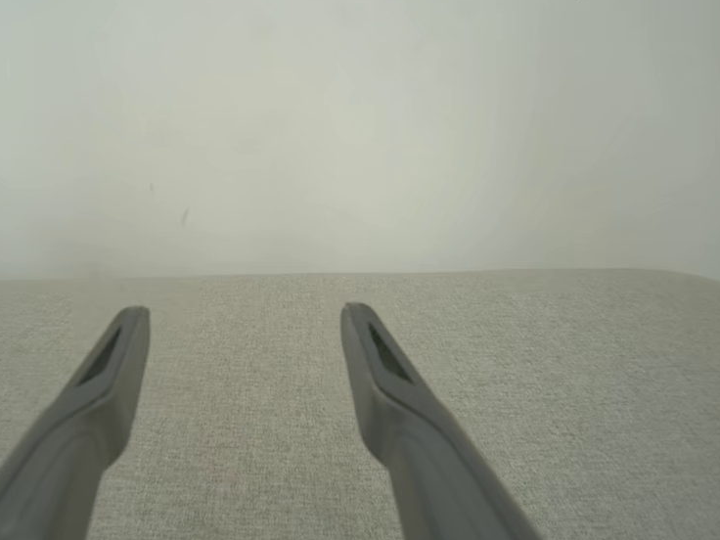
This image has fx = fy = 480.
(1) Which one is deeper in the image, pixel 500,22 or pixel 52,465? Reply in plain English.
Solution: Pixel 500,22, it's more distant.
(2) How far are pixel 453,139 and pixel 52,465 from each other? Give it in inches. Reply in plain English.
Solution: 19.3 inches
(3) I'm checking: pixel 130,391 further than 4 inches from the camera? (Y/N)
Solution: N.
